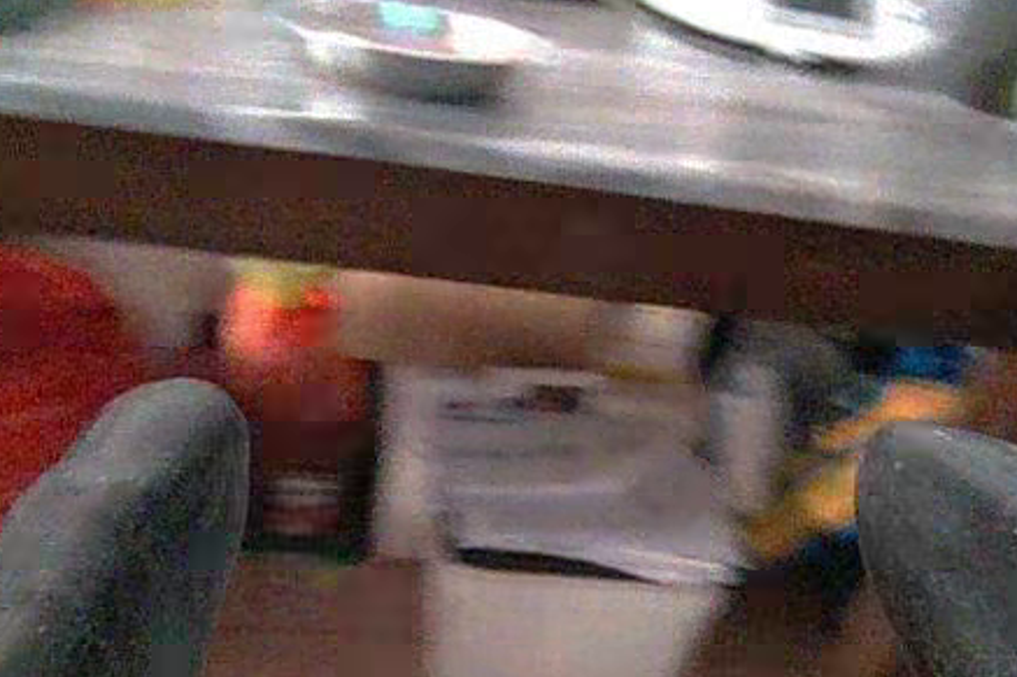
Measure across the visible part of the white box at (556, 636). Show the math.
Physical size ≈ 29.7 cm
Edge pixels: (421, 622), (694, 651)
Apparent size = √((694 - 421)² + (651 - 622)²) = 275 px
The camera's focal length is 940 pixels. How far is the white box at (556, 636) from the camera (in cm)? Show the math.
Distance = focal length · physical size / apparent size = 940 · 29.7 / 275 = 101.5 cm
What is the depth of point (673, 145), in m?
0.537
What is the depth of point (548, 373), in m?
1.071
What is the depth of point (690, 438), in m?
1.083
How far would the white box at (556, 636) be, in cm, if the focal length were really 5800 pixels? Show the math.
Distance = focal length · physical size / apparent size = 5800 · 29.7 / 275 = 626.4 cm
